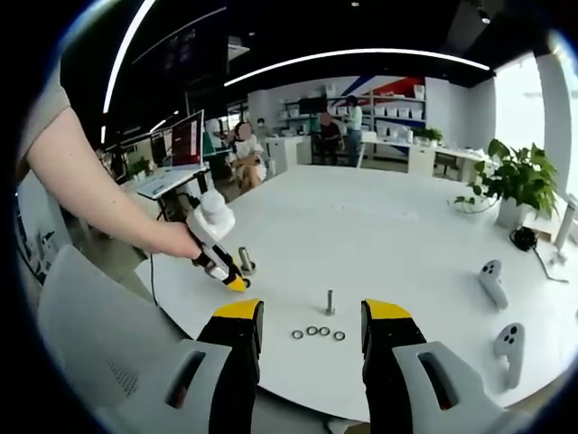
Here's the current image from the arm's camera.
1. Which is nearer to the camera, would you say: the point at (275,125) or the point at (207,309)? Tell me briefly.
The point at (207,309).
2. Which is nearer to the camera, would you say: the point at (233,76) or the point at (346,82)? Tell me briefly.
The point at (233,76).
3. Which is nearer to the camera, would you say: the point at (405,191) or the point at (364,155)? Tell me briefly.
The point at (405,191).
4. Where along the depth axis is the point at (419,111), counting from the camera? (in feet) Tell me briefly.
About 12.5 feet.
5. Give the 3D distance separating the point at (419,111) and the point at (364,155). (in feet) Tell me briefly.
The distance is about 6.8 feet.
